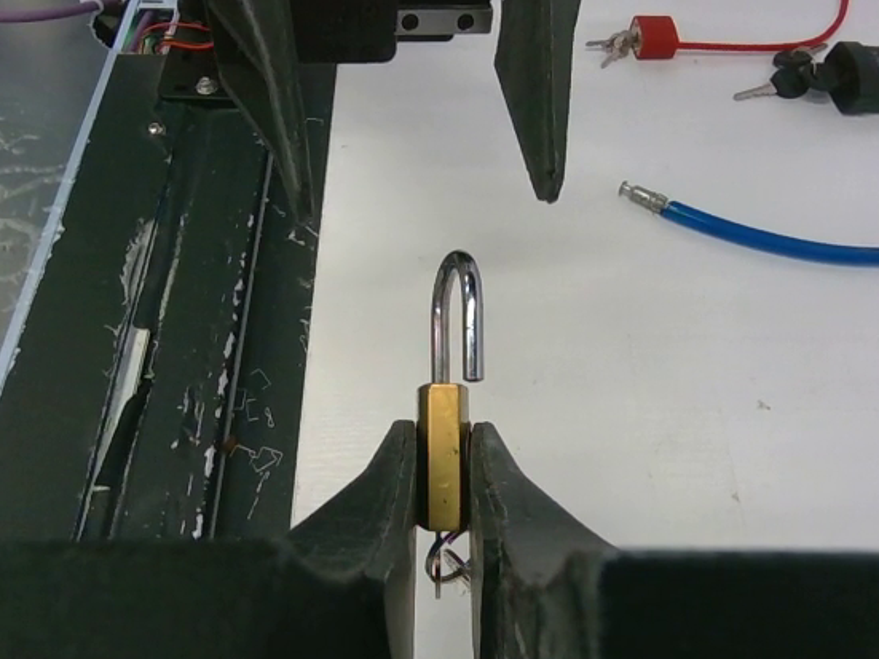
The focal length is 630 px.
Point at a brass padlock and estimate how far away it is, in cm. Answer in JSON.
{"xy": [441, 398], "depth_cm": 13.5}
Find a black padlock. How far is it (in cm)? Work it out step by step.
Position in the image: (870, 78)
Opposite edges: (866, 47), (869, 112)
Apparent size = √((869 − 866)² + (112 − 47)²) = 65 px
True size ≈ 5.0 cm
Distance = focal length × true size / apparent size = 630 × 5.0 / 65 = 48.5 cm
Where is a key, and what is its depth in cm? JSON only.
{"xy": [785, 83], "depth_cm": 48.6}
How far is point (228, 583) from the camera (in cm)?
3.3
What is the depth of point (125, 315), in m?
0.362
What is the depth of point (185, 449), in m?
0.331
